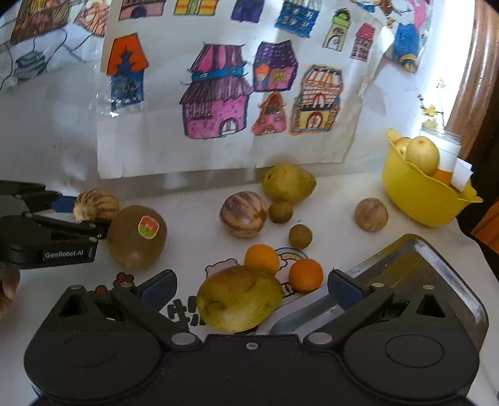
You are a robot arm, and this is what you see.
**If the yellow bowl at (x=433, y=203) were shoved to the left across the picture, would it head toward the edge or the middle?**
the middle

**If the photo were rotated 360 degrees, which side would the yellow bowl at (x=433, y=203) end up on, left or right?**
right

